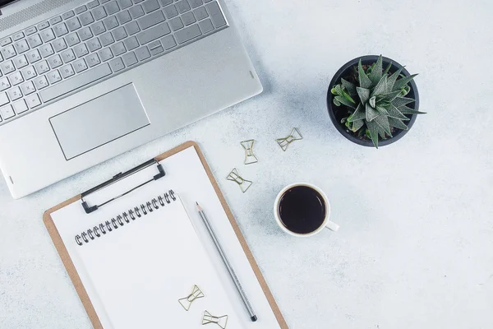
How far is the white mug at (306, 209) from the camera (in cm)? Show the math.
Edge pixels: (273, 209), (330, 209)
Real span ≈ 9.6 cm
Span in the image = 330 - 273 = 57 px
Focal length ≈ 440 px
Distance from the camera = focal length · real span / span in the image = 440 · 9.6 / 57 = 74.1 cm
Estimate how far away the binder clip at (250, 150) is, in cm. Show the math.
Edge pixels: (247, 139), (252, 164)
Real span ≈ 4.5 cm
Span in the image = √((252 - 247)² + (164 - 139)²) = 25 px
Distance from the camera = focal length · real span / span in the image = 440 · 4.5 / 25 = 79.2 cm
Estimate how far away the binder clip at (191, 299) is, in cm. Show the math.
Edge pixels: (181, 306), (201, 289)
Real span ≈ 4.6 cm
Span in the image = √((201 - 181)² + (306 - 289)²) = 26 px
Distance from the camera = focal length · real span / span in the image = 440 · 4.6 / 26 = 77.8 cm
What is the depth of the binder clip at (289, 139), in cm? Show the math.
Edge pixels: (279, 146), (300, 132)
Real span ≈ 4.6 cm
Span in the image = √((300 - 279)² + (146 - 132)²) = 25 px
Distance from the camera = focal length · real span / span in the image = 440 · 4.6 / 25 = 81.0 cm
